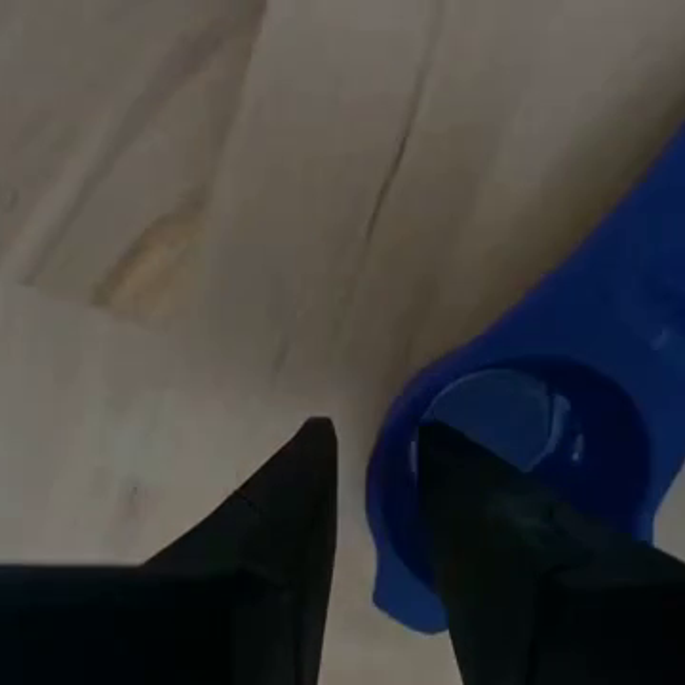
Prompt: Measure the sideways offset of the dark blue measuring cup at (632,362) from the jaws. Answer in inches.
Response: Right: 1.7 in

